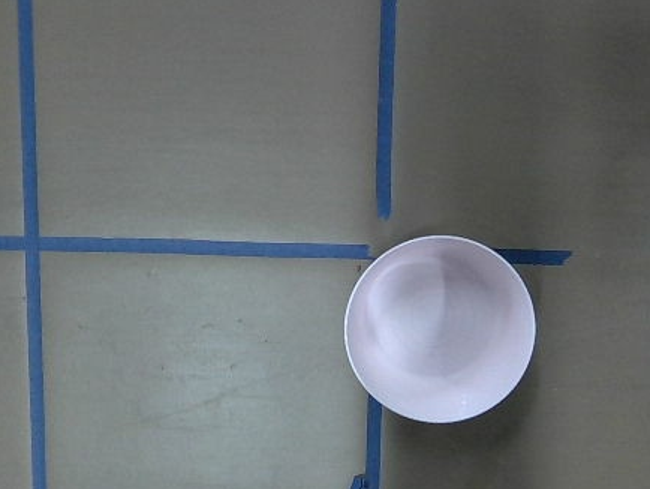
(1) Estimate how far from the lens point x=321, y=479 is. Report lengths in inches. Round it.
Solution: approx. 20 inches
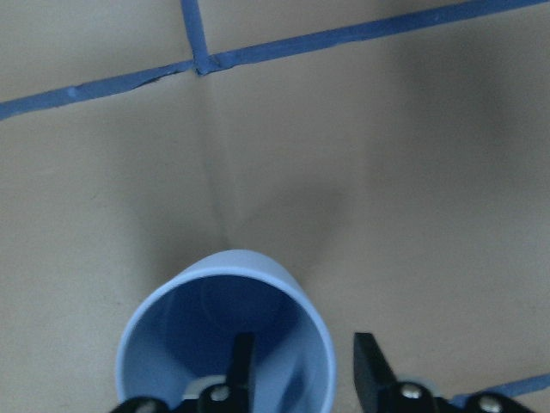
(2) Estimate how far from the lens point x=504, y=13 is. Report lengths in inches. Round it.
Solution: approx. 9 inches
